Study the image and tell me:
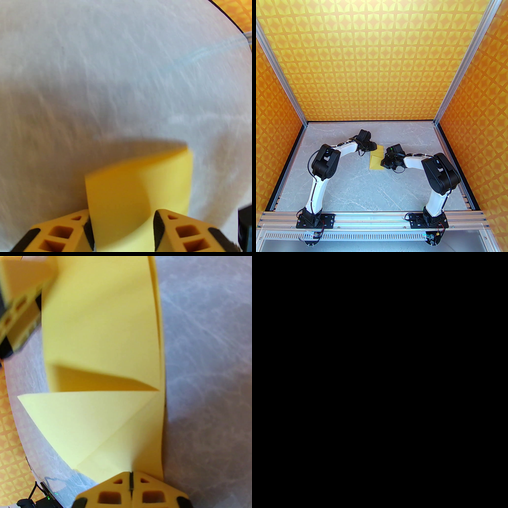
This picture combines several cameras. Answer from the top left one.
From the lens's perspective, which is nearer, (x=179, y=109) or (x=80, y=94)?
(x=80, y=94)

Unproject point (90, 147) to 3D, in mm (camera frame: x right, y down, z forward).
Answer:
(-20, 12, 94)

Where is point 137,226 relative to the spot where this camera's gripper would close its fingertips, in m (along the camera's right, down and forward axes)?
(0.017, 0.018, 0.006)

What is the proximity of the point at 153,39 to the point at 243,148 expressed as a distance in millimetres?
230

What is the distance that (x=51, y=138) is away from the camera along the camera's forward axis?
83 millimetres

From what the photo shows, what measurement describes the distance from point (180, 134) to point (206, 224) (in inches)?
3.21

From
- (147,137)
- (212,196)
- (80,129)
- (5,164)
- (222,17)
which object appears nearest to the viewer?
(5,164)

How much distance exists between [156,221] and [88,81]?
91mm

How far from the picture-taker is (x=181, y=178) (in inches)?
5.15

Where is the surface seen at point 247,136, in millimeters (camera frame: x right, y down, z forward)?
(225, 16, 240)

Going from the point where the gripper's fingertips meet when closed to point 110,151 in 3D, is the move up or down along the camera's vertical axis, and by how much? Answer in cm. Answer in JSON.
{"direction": "up", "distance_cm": 3.4}

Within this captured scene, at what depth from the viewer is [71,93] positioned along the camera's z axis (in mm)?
89

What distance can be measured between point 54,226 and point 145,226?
66mm

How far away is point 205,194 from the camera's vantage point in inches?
6.14

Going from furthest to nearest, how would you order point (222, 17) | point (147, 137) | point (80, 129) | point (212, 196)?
point (222, 17)
point (212, 196)
point (147, 137)
point (80, 129)

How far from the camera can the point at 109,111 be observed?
0.101 meters

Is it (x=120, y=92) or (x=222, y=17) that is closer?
(x=120, y=92)

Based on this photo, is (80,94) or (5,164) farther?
(80,94)

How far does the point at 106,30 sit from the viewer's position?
4.03 inches

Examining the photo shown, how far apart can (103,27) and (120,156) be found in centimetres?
9.0

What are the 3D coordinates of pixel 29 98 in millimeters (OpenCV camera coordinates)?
(-52, -15, 77)

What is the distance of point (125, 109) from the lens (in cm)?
10.7

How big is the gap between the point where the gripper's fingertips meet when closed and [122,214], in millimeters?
9

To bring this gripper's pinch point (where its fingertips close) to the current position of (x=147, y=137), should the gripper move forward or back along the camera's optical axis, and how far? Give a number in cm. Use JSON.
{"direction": "forward", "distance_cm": 2.6}

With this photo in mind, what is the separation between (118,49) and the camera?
0.349ft

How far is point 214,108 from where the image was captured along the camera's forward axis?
168mm
